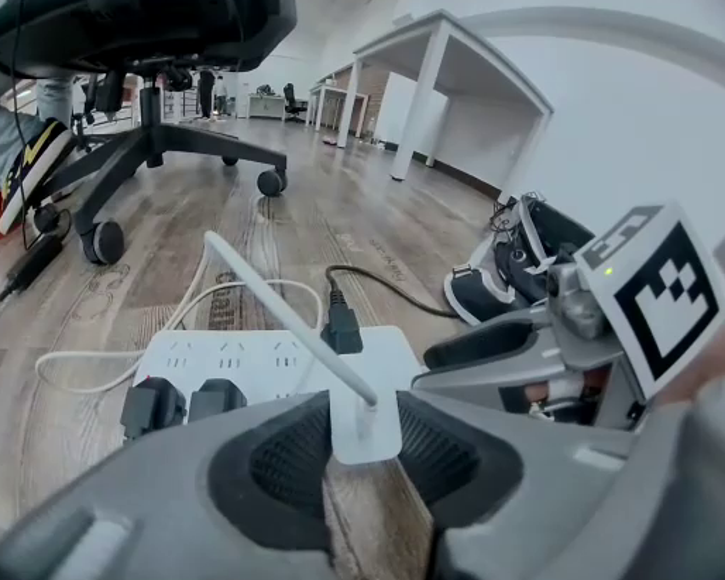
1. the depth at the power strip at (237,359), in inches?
5.6 in
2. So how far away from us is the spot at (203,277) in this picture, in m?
0.234 m
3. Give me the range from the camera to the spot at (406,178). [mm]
1005 mm
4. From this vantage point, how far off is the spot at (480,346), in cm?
17.2 cm
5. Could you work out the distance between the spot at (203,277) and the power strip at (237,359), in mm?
157 mm
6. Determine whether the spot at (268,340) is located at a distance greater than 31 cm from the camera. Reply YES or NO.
NO
